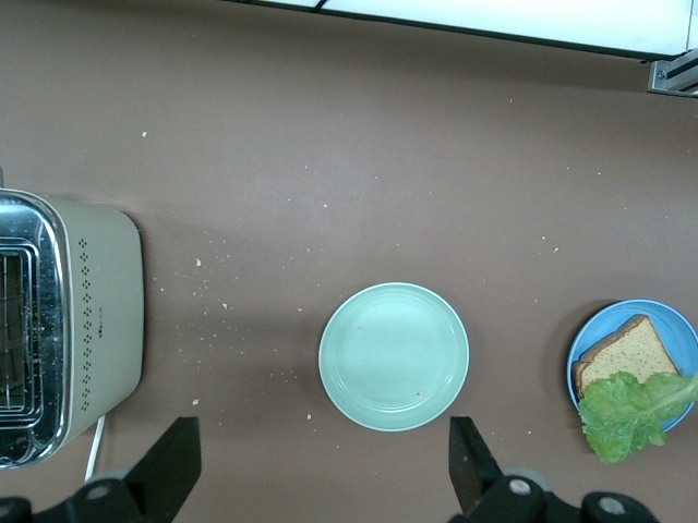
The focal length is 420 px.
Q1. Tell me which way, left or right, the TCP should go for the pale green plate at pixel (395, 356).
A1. Right

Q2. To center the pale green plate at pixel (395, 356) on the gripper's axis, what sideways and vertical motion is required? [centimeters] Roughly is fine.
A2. 7 centimeters right, 10 centimeters down

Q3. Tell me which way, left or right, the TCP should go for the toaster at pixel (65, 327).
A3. Left

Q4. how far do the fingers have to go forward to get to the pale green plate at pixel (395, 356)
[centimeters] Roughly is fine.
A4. ~40 centimeters

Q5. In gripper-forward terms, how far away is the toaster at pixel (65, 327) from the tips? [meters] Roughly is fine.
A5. ~0.21 meters

